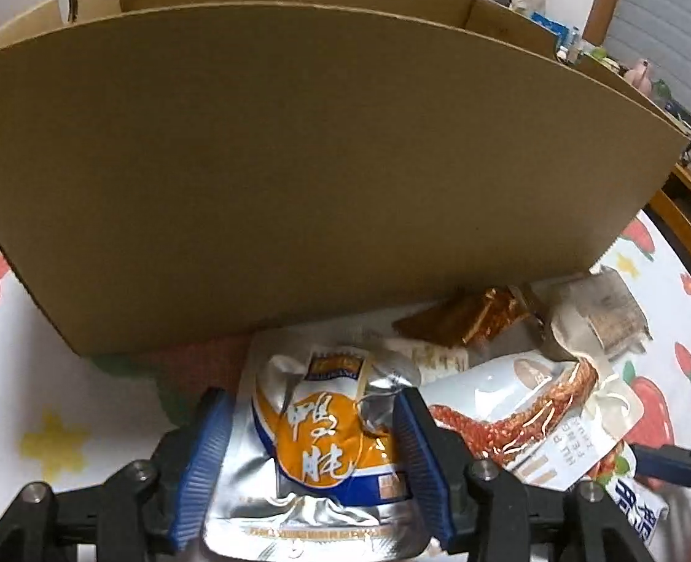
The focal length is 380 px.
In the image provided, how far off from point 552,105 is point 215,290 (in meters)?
0.123

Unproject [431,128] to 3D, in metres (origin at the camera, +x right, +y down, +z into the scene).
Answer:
(0.023, -0.039, 0.090)

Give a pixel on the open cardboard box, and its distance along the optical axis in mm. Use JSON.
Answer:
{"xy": [306, 187], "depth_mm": 96}

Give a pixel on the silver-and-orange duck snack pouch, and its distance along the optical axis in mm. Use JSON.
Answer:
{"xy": [318, 464], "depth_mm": 98}

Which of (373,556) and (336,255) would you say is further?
(336,255)

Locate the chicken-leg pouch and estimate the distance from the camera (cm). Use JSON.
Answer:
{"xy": [533, 415], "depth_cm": 12.9}

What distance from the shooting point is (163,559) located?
88 mm

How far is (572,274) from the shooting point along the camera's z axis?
0.213 meters

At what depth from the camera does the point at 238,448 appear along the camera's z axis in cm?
10.5

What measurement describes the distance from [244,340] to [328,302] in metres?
0.038

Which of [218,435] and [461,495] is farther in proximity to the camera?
[218,435]

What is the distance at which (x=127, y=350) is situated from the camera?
5.18 inches

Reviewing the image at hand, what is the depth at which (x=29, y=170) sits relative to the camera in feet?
0.197

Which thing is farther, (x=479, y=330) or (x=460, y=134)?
(x=479, y=330)

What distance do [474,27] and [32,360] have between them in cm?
39.8

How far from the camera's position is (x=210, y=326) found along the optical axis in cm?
13.6

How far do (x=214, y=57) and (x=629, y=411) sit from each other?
20.7 centimetres

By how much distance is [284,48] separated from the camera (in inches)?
2.47

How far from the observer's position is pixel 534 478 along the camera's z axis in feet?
0.387

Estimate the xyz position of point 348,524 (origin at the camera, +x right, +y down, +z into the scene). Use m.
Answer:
(0.002, 0.067, 0.089)
